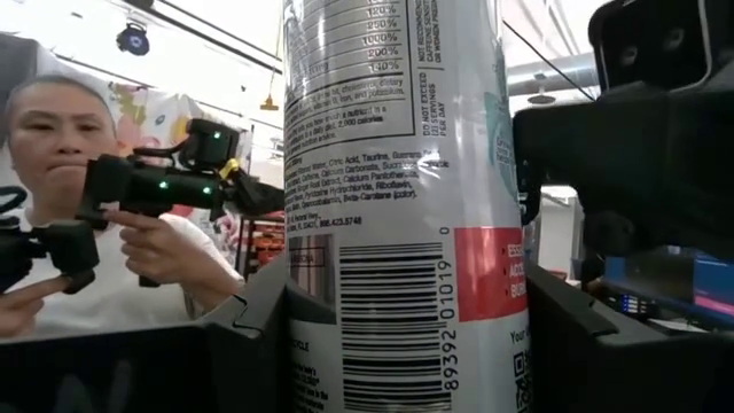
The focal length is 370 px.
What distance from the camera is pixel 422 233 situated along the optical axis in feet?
0.230

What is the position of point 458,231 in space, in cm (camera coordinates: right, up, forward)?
(1.7, -0.4, 7.2)

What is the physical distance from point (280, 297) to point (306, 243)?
1.3 cm

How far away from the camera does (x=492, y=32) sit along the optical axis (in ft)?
0.277

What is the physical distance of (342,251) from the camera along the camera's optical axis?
73mm

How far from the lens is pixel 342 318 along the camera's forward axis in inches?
2.79

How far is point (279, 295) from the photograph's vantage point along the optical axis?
0.260 feet

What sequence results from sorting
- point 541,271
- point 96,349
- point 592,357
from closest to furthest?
point 96,349 < point 592,357 < point 541,271

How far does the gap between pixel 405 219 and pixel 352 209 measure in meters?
0.011

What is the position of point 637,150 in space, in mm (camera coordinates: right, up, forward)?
(72, 16, 100)

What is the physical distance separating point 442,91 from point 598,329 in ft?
0.174

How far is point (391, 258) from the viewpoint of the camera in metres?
0.070

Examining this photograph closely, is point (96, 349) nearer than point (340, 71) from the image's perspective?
Yes

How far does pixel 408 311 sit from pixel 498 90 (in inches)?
2.05

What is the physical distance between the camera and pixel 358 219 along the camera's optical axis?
0.072 meters

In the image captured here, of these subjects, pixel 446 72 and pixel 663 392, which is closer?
pixel 663 392

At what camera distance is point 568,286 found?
0.083m

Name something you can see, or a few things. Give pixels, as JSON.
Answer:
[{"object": "person", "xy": [69, 172]}]
